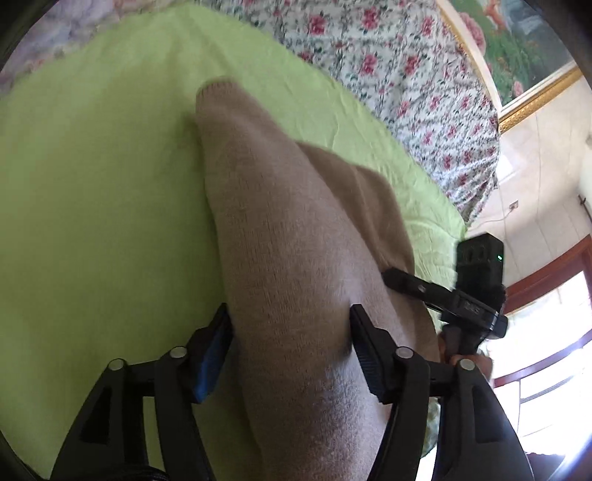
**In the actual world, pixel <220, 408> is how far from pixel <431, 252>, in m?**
0.540 meters

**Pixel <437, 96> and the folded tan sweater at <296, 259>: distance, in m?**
0.651 meters

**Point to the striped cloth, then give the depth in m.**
no striped cloth in view

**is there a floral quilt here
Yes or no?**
yes

